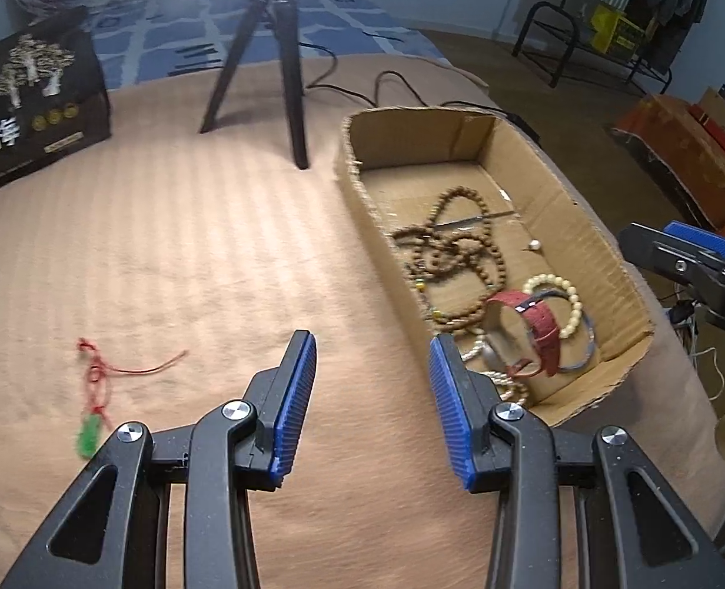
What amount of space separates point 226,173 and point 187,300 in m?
0.129

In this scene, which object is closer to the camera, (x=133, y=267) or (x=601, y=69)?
(x=133, y=267)

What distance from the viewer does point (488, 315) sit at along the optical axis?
9.25 inches

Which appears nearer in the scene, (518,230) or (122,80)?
(518,230)

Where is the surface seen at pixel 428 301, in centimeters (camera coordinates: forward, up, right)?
(25.8, -0.5, 4.7)

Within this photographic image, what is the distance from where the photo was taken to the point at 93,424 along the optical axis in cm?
17.3

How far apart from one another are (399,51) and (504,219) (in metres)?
0.406

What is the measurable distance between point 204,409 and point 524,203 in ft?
1.027

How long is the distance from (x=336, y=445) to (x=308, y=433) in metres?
0.018

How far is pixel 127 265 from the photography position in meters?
0.233

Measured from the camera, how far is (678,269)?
0.357 feet

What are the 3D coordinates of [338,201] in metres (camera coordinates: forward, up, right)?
(0.299, 0.078, -0.020)

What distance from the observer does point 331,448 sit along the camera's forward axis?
20.1cm

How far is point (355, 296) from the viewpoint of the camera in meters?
0.255

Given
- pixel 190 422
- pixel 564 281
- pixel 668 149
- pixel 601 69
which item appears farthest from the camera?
pixel 601 69

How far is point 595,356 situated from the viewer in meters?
0.255

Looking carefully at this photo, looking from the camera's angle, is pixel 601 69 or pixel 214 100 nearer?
pixel 214 100

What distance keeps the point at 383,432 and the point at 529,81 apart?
1720mm

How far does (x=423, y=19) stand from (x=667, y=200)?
144.8 cm

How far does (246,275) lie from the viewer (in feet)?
0.816

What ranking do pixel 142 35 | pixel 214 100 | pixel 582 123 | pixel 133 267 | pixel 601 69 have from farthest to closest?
1. pixel 601 69
2. pixel 582 123
3. pixel 142 35
4. pixel 214 100
5. pixel 133 267

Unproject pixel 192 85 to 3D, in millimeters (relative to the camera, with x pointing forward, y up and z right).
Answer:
(356, 251, -214)

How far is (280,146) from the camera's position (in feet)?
1.070
